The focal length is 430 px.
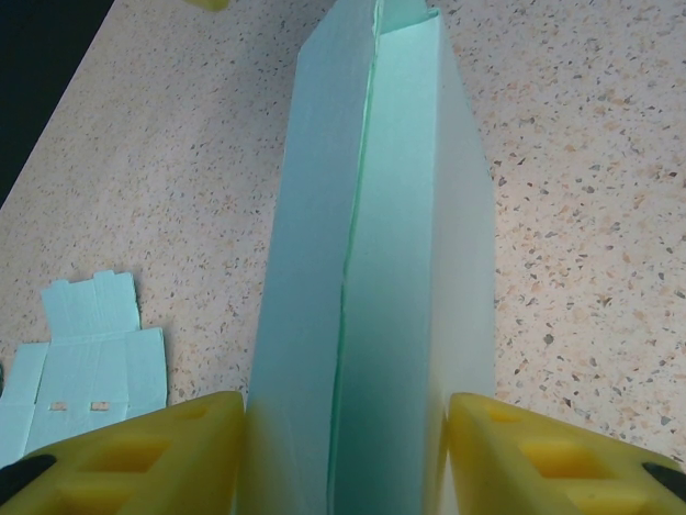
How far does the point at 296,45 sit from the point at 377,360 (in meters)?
0.264

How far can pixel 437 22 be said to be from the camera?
0.354 feet

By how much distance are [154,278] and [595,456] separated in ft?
0.896

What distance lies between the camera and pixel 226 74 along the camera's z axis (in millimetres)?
318

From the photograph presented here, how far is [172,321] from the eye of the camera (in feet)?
0.858

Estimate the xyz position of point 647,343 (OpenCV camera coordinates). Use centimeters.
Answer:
(10.5, 3.0, 14.6)

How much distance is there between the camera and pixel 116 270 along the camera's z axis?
0.305 m

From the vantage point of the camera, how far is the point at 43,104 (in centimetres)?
43.9

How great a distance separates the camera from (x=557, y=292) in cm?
16.5

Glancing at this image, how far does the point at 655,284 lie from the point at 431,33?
119 mm

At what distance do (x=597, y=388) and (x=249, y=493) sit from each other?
125 millimetres

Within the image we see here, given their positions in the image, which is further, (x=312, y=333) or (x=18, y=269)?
(x=18, y=269)

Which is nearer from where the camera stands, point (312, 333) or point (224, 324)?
point (312, 333)

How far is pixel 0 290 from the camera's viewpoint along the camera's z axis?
379 mm

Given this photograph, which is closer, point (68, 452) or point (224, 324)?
point (68, 452)

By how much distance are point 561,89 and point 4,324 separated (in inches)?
17.29

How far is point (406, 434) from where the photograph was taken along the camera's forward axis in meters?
0.081

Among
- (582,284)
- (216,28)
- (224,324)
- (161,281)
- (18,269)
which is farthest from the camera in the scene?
(18,269)

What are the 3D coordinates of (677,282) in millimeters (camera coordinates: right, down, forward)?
(116, 9, 148)

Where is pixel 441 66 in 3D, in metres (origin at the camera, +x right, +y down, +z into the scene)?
(0.025, -0.048, 0.106)

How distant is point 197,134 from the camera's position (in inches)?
12.25

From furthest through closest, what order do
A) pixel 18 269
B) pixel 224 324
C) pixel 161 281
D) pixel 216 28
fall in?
pixel 18 269 > pixel 216 28 > pixel 161 281 > pixel 224 324

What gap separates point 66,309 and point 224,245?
0.138 m
